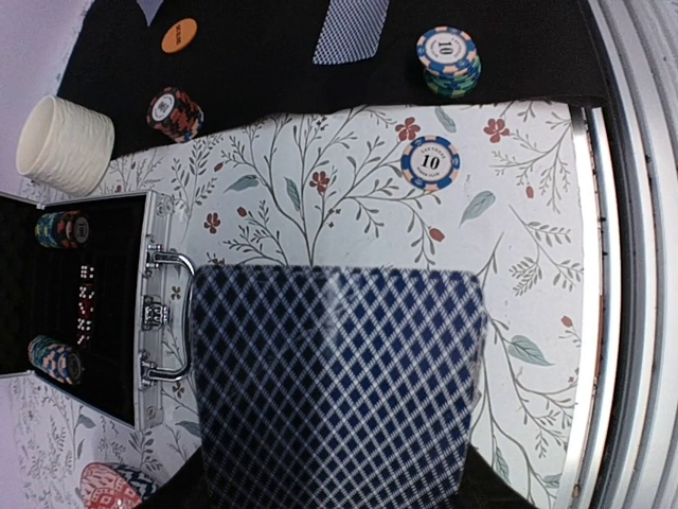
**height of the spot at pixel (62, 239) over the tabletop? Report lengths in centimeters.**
It's 3.8 cm up.

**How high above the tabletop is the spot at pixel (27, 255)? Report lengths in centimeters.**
It's 4.3 cm up.

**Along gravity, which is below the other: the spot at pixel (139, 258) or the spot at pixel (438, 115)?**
It's the spot at pixel (438, 115).

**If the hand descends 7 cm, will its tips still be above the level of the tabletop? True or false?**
True.

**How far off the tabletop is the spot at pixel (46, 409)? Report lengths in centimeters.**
It's 0.0 cm up.

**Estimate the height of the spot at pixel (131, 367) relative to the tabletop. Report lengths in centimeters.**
Its height is 3.3 cm.

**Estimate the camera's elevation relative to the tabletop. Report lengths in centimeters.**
The camera is at 23.4 cm.

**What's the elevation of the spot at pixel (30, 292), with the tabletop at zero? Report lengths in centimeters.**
Its height is 3.8 cm.

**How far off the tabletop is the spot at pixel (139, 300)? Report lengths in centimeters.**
Its height is 3.2 cm.

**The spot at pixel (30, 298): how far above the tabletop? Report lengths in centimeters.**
It's 3.8 cm up.

